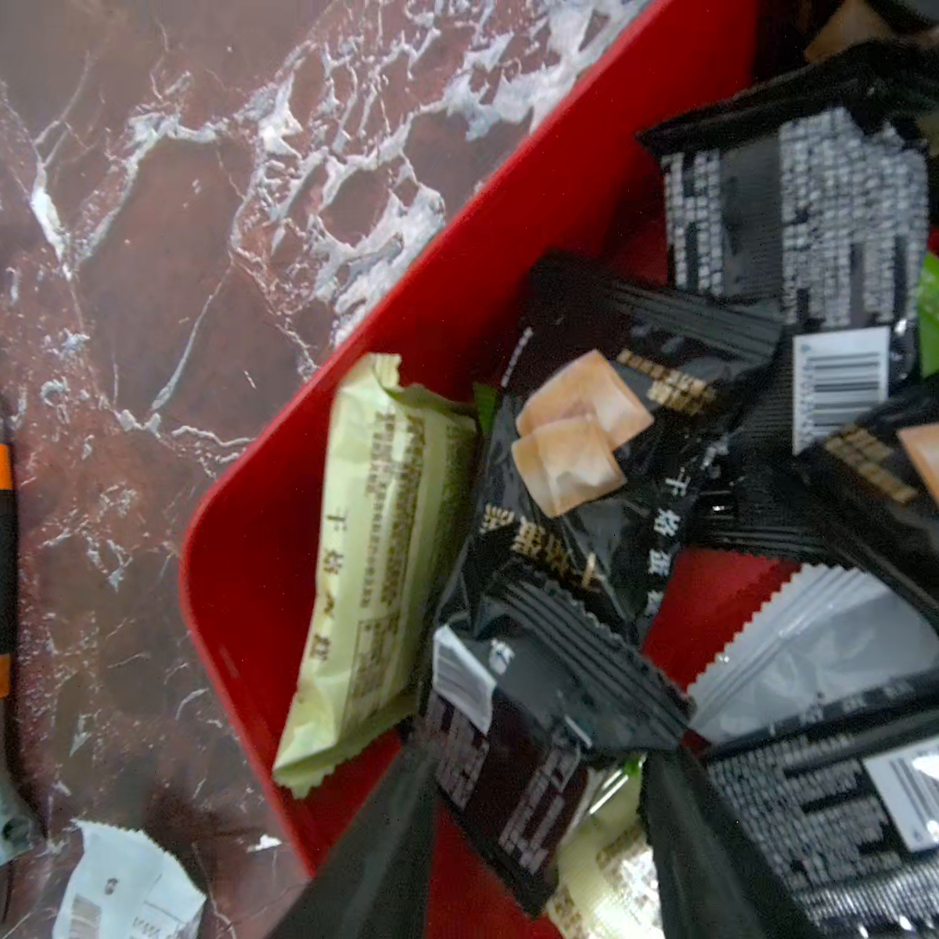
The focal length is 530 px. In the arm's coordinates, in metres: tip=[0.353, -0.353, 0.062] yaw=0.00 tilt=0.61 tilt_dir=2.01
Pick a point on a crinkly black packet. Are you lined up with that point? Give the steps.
Crinkly black packet: pixel (522, 715)
Where the gripper would land if lowered straight down: (542, 761)
Gap right in the image ≈ -0.003 m
Gap up in the image ≈ 0.009 m
Image right, in the arm's axes = (cos(yaw), sin(yaw)) = (cos(0.00), sin(0.00)) = (1.000, 0.000)
Image up, in the arm's axes = (-sin(yaw), cos(yaw)) = (0.000, 1.000)
Move = gap right * image right + gap up * image up = -0.003 * (1.000, 0.000) + 0.009 * (0.000, 1.000) = (-0.003, 0.009) m
Goal = tip + move = (0.353, -0.353) + (-0.003, 0.009) = (0.350, -0.344) m
Length of the move = sqrt((-0.003)^2 + 0.009^2) = 0.009 m
Lined up (within 0.02 m)? 0.009 < 0.02, so yes
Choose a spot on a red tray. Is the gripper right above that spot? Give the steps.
Red tray: pixel (505, 228)
Where the gripper would land if lowered straight down: (542, 761)
Gap right in the image ≈ -0.005 m
Gap up in the image ≈ 0.092 m
Image right, in the arm's axes = (cos(yaw), sin(yaw)) = (cos(0.00), sin(0.00)) = (1.000, 0.000)
Image up, in the arm's axes = (-sin(yaw), cos(yaw)) = (0.000, 1.000)
Move = gap right * image right + gap up * image up = -0.005 * (1.000, 0.000) + 0.092 * (0.000, 1.000) = (-0.005, 0.092) m
Goal = tip + move = (0.353, -0.353) + (-0.005, 0.092) = (0.348, -0.261) m
Length of the move = sqrt((-0.005)^2 + 0.092^2) = 0.092 m
Lined up (within 0.02 m)? 0.092 >= 0.02, so no
